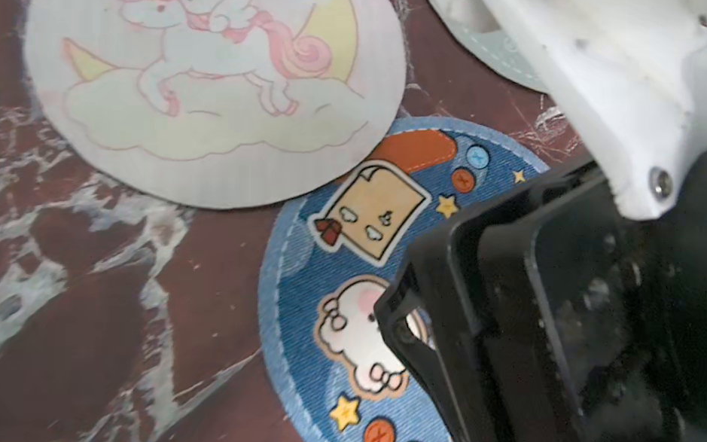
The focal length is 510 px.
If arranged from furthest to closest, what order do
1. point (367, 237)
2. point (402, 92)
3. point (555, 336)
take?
point (402, 92) → point (367, 237) → point (555, 336)

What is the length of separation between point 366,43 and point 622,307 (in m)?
0.226

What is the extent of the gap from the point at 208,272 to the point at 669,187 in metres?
0.192

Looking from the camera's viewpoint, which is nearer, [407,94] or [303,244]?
[303,244]

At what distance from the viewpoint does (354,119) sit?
26.5cm

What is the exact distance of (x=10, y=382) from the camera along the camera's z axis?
212 mm

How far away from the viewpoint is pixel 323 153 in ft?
0.839

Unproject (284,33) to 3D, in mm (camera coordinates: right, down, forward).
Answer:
(-35, -95, 277)

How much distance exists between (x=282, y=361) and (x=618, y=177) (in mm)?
169

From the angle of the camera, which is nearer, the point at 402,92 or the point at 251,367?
the point at 251,367

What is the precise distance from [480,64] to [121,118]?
0.192 metres

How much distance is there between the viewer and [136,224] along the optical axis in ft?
0.777

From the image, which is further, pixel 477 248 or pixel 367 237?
pixel 367 237

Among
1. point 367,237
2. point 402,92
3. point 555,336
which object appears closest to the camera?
point 555,336

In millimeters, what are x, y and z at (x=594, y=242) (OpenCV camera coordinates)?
(44, 4, 87)

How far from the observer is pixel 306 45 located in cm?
27.6

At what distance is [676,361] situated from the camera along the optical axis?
0.088 m

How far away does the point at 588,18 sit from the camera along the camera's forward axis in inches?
4.03

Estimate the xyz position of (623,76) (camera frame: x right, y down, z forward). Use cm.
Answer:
(5.5, -2.8, 9.5)

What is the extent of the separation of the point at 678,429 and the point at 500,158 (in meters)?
0.194

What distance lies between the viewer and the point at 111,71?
0.255 meters

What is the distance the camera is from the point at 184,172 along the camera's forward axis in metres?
0.245

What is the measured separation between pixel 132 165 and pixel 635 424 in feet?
0.725
